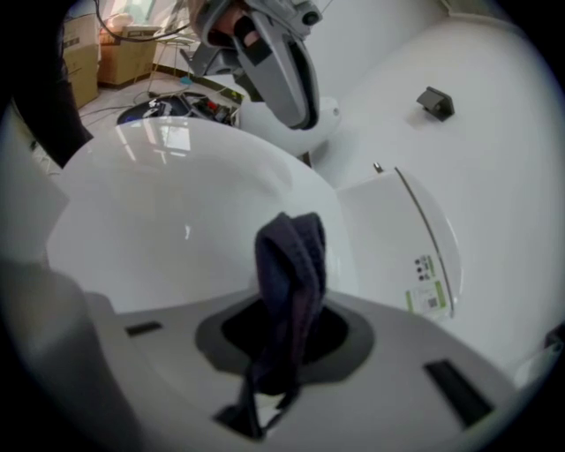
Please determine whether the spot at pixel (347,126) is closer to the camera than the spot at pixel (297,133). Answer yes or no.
no
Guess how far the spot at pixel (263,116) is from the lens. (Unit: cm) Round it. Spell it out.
seventy-one centimetres
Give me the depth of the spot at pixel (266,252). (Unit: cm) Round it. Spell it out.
seven centimetres
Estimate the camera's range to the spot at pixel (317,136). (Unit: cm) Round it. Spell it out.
seventy-eight centimetres
